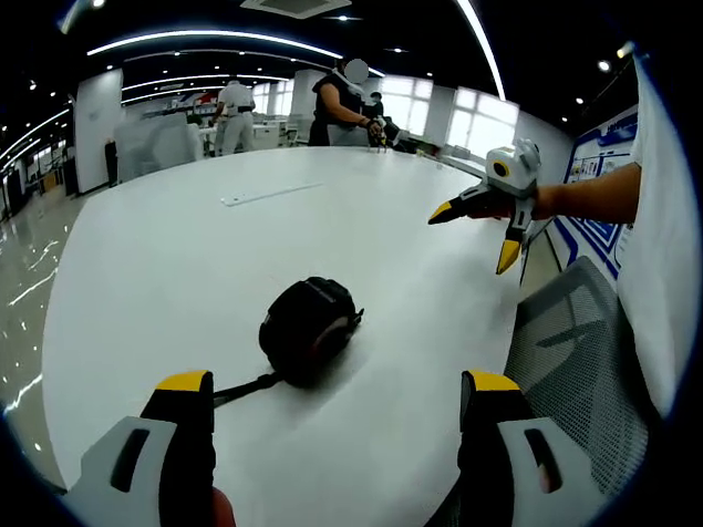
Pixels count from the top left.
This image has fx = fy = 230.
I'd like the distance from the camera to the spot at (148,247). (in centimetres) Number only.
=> 31.1
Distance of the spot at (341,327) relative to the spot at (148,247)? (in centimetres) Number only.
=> 39.3
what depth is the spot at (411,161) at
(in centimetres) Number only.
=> 148.9
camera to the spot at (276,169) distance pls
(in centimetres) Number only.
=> 76.1
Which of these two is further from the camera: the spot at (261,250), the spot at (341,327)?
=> spot at (261,250)
